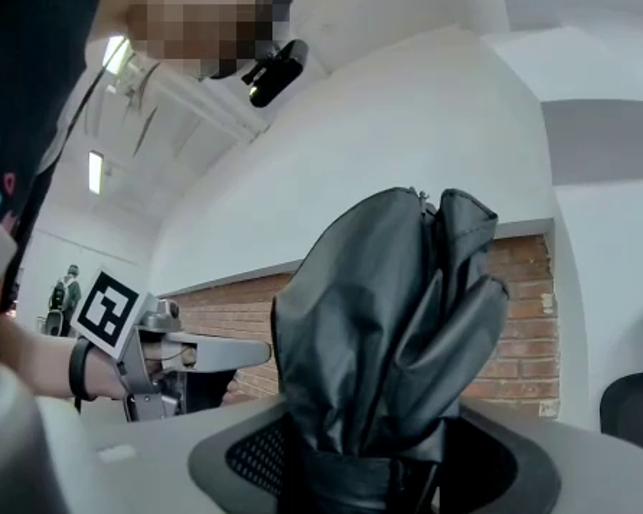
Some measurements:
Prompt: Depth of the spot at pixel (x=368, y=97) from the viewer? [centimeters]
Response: about 103.6 cm

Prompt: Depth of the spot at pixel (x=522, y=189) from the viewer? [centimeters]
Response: about 43.0 cm

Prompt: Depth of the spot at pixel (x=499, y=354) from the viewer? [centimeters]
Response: about 43.6 cm

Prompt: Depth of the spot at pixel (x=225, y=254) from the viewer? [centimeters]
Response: about 140.3 cm

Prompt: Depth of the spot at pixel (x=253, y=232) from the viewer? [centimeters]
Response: about 124.4 cm

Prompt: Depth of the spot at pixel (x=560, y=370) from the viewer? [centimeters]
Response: about 30.4 cm

